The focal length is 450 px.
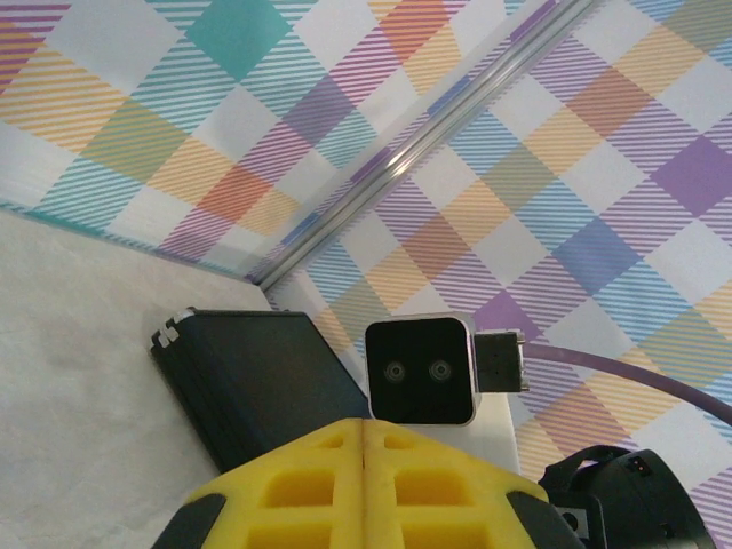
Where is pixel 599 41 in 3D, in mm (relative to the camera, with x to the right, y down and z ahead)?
(389, -379, 719)

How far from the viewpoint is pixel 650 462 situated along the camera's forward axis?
0.211 metres

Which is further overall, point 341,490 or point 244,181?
point 244,181

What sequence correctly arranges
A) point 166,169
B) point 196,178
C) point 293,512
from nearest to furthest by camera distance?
point 293,512 < point 166,169 < point 196,178

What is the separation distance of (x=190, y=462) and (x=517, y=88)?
0.739 metres

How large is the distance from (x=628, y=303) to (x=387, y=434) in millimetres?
672

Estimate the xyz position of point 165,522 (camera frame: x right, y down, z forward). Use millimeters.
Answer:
(-160, 203, 367)

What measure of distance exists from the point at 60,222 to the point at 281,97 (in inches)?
12.24

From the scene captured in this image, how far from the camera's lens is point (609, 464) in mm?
218

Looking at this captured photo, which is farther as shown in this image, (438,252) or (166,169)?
(438,252)

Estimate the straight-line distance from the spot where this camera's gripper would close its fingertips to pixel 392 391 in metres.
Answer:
0.084

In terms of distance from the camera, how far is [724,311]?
0.591 m

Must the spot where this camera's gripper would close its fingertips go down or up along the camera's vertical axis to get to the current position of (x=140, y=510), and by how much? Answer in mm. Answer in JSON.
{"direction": "down", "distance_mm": 154}

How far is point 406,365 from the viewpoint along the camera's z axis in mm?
174

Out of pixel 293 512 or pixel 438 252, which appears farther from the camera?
pixel 438 252

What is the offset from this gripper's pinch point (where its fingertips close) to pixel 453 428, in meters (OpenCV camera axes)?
(0.035, 0.023, 0.077)

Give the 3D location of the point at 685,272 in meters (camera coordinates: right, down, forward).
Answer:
(0.452, -0.004, 0.616)

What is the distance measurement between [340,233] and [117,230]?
1.265ft

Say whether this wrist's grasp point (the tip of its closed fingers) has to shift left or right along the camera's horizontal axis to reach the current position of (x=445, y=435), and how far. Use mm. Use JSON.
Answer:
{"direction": "right", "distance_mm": 32}

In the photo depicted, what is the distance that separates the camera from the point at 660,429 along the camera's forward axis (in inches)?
23.45

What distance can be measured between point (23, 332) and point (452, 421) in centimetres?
38.7

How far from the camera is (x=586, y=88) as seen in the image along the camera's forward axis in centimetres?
71.4

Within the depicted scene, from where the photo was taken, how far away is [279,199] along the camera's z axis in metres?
0.738

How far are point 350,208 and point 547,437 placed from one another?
0.492 metres

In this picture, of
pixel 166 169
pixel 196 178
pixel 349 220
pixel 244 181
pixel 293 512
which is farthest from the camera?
pixel 349 220

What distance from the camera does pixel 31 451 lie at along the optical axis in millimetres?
323

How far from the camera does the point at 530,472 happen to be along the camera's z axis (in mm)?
646
